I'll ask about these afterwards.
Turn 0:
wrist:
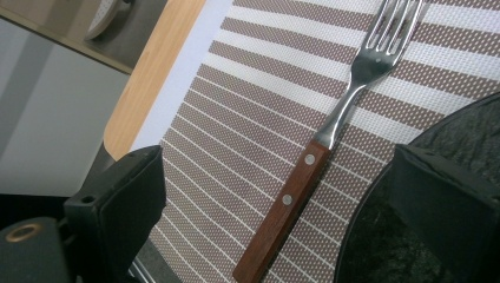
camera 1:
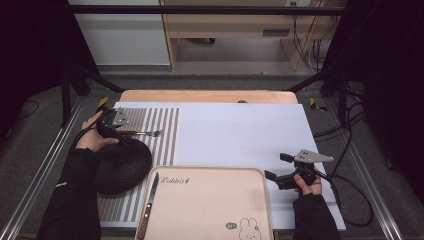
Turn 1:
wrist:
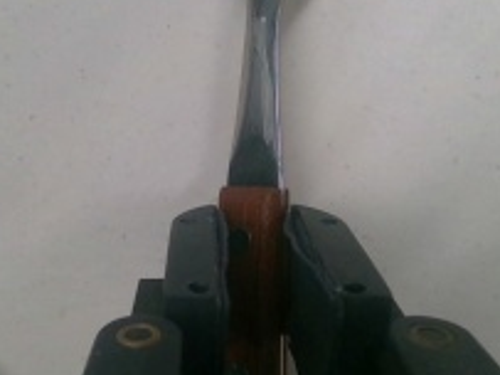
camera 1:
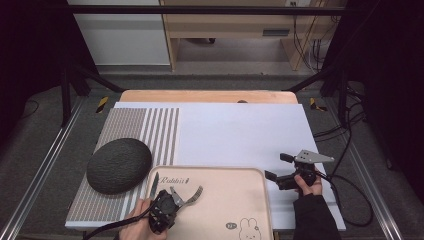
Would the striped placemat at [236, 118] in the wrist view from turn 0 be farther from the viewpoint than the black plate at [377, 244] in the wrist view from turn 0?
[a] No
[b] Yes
[b] Yes
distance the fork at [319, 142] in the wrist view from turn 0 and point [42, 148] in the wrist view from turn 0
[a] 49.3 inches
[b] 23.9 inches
[a] 49.3 inches
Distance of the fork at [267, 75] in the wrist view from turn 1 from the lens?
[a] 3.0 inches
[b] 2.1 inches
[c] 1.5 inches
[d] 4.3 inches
[d] 4.3 inches
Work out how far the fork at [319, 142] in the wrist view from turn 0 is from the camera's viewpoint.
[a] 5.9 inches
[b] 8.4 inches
[a] 5.9 inches
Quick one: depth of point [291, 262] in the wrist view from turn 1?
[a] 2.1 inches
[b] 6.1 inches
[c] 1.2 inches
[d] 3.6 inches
[d] 3.6 inches
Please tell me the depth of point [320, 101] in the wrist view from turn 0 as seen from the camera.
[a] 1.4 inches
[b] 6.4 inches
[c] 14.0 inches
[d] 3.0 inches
[b] 6.4 inches
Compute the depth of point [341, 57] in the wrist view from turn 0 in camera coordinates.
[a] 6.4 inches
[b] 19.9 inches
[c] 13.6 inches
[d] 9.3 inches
[a] 6.4 inches
